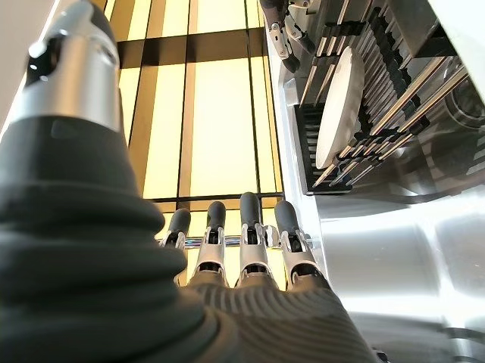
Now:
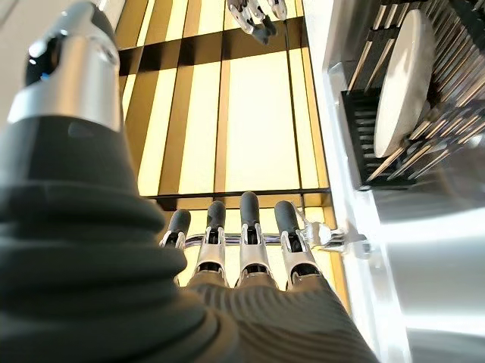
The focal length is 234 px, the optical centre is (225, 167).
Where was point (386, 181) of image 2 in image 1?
[328, 187]
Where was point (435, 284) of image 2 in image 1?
[362, 275]
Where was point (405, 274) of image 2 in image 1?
[339, 267]
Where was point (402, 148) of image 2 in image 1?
[333, 164]
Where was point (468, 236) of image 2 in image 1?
[388, 234]
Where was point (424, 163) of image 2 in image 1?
[357, 173]
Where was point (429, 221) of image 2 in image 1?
[359, 222]
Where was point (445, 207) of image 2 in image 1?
[371, 210]
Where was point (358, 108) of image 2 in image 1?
[307, 121]
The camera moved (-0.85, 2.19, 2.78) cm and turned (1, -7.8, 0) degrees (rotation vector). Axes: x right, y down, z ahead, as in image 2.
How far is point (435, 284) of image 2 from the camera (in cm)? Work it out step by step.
In image 1: (362, 275)
Lens distortion: too large to triangulate
Depth by eye ≈ 29.4 cm
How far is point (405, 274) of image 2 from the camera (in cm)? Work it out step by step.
In image 1: (339, 267)
Lens distortion: too large to triangulate
Depth by eye ≈ 30.9 cm
